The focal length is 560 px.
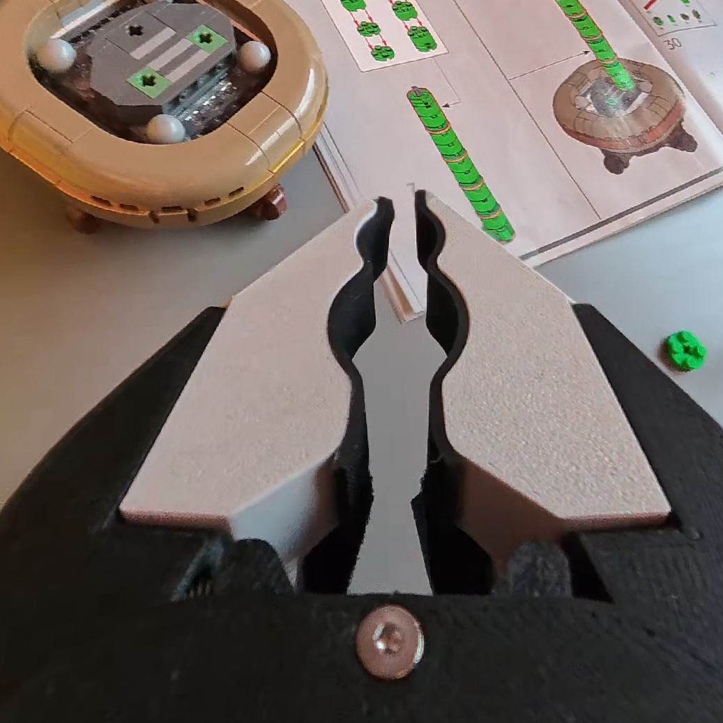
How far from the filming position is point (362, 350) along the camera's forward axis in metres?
0.20

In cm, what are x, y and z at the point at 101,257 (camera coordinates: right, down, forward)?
(-8.8, -3.9, 19.7)

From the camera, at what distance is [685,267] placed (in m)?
0.23

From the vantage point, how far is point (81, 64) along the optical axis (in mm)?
164

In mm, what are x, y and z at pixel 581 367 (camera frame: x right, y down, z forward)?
(33, 0, 83)

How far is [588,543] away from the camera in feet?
0.21

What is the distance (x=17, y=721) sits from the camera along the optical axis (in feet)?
0.18

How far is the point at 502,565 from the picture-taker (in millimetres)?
82

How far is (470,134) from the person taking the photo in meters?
0.23

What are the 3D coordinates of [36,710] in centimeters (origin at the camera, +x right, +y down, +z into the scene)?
(-2.6, 2.7, 5.5)

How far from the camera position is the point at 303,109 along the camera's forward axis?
0.541 feet

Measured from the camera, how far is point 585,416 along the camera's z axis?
7.6 cm
